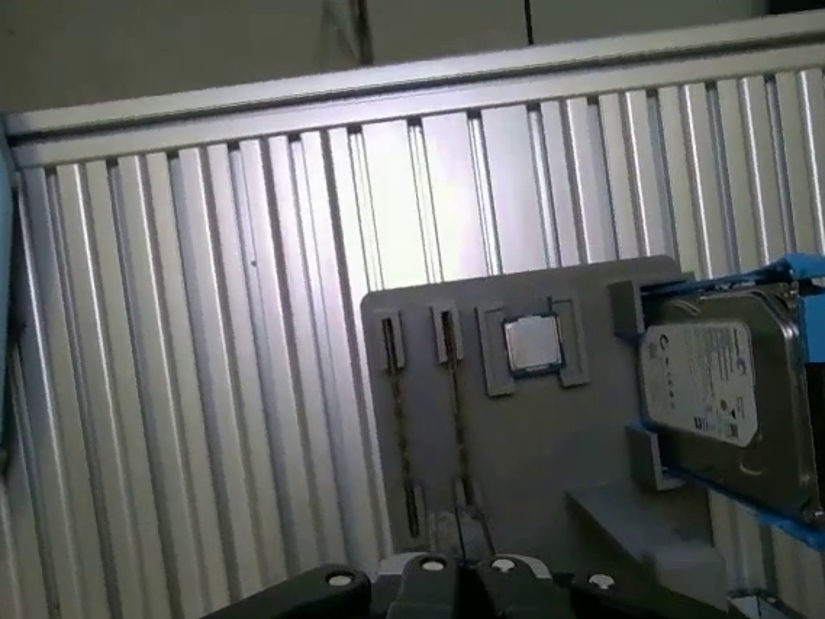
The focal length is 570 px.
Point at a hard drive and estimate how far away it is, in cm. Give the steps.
Position in the image: (743, 405)
Opposite edges: (739, 280), (752, 503)
Apparent size = √((752 - 739)² + (503 - 280)²) = 223 px
Real size ≈ 10.3 cm
Distance from the camera = focal length · real size / apparent size = 570 · 10.3 / 223 = 26.3 cm
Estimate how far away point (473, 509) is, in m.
0.357
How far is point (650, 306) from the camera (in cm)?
33.8
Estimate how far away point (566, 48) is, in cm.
37.0
